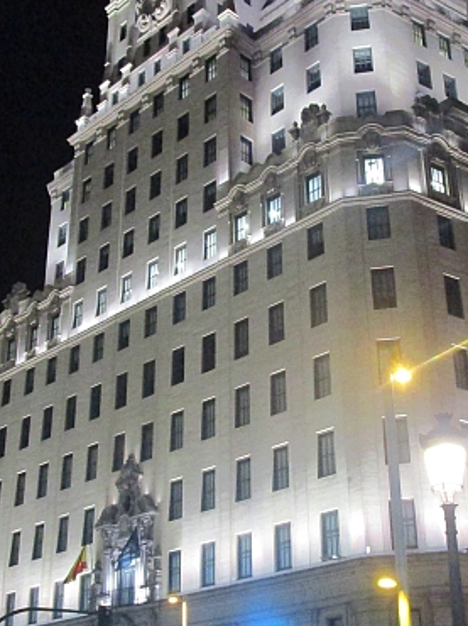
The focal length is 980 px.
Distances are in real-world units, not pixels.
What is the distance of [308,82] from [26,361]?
30.0 metres

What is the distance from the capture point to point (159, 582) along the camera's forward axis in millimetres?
55271

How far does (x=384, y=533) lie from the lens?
4502 centimetres

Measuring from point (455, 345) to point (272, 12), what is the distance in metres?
31.6

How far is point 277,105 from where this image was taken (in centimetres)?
6473

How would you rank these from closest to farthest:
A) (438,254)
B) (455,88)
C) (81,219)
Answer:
(438,254), (455,88), (81,219)

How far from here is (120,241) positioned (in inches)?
2766

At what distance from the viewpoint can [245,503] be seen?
5237 cm

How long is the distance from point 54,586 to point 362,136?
3423cm

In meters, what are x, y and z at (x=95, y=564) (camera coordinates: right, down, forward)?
(-8.36, 15.20, 59.52)

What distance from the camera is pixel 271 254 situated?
57.3 meters

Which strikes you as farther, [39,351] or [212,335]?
[39,351]

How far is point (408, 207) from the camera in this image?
5287 centimetres

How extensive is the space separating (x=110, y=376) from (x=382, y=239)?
73.2 ft

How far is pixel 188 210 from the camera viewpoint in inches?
2571

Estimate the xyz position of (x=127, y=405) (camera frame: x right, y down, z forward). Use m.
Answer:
(-6.79, 5.89, 62.92)

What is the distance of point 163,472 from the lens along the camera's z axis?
5806 cm

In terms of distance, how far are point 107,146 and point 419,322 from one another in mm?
35843

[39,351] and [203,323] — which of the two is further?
[39,351]

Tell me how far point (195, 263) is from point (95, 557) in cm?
1935

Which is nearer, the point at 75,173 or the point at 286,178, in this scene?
the point at 286,178

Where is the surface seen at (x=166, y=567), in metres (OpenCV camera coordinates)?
(-3.82, 14.45, 55.60)

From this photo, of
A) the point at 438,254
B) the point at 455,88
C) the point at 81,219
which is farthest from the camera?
the point at 81,219
